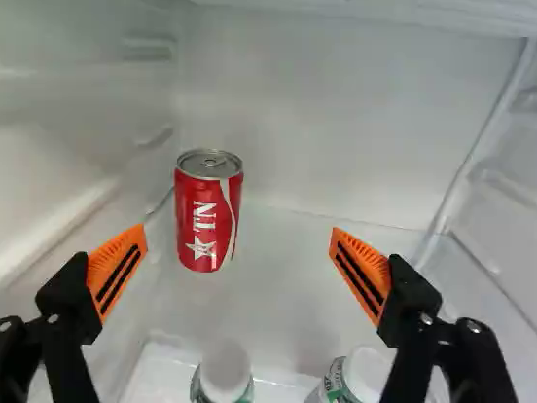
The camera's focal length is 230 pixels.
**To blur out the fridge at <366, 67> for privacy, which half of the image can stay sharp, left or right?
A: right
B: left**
B

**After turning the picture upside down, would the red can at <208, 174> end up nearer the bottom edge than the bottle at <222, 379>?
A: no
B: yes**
B

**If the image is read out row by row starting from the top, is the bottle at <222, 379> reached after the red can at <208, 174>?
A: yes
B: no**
A

